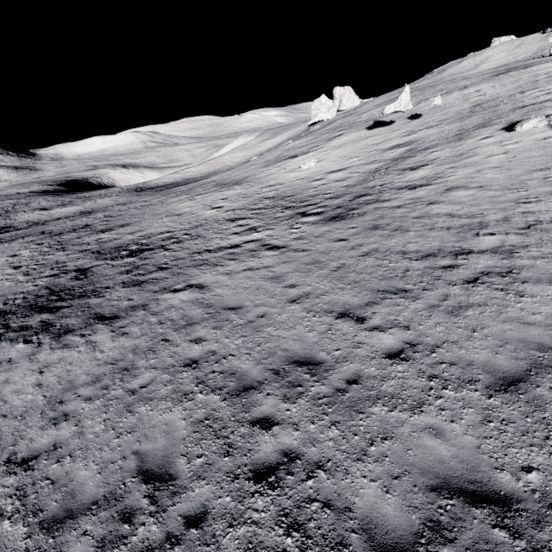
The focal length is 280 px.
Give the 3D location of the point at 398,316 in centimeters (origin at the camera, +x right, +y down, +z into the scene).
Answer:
(364, 120, 824)

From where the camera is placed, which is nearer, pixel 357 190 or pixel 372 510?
pixel 372 510

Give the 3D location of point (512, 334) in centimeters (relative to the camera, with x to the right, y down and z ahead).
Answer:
(578, 142, 674)

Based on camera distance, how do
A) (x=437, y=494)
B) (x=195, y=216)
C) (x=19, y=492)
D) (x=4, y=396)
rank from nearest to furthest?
(x=437, y=494) → (x=19, y=492) → (x=4, y=396) → (x=195, y=216)

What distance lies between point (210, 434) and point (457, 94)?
45.4 m

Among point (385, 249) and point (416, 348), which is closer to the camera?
point (416, 348)

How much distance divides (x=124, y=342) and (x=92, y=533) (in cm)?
607

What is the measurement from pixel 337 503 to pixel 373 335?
4184mm

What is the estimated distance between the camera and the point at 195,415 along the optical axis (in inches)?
265

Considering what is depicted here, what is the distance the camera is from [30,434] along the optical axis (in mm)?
7230

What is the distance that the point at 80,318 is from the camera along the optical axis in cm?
1253

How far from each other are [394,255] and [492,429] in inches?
287

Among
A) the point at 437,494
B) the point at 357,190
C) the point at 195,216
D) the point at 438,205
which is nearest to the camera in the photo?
the point at 437,494

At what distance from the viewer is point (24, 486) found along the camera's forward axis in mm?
5977

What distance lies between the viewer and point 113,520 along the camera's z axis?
507cm

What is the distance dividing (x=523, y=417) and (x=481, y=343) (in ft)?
6.30

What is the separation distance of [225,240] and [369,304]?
11.4 meters

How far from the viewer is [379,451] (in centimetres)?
514

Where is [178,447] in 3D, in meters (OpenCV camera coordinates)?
(-2.16, 3.78, 6.09)

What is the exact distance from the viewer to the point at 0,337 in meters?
12.3

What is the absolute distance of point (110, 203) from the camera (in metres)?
51.4

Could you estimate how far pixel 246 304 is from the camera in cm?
1070

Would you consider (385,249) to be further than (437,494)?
Yes
